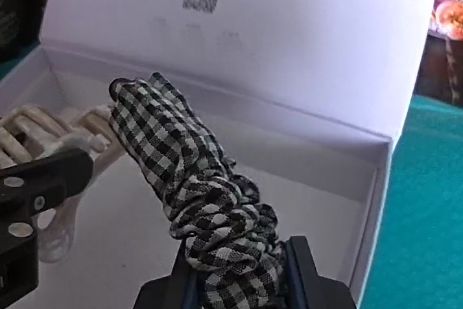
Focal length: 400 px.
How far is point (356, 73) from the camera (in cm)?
17.3
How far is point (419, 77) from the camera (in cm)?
29.9
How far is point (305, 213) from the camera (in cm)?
20.7
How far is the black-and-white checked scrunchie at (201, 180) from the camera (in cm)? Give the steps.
Real size ~ 2.6 cm
Edges: (168, 220), (252, 180)
Apparent size = sqrt((252 - 168)**2 + (220 - 180)**2) = 93 px
Depth = focal length * real size / apparent size = 400 * 2.6 / 93 = 11.2 cm
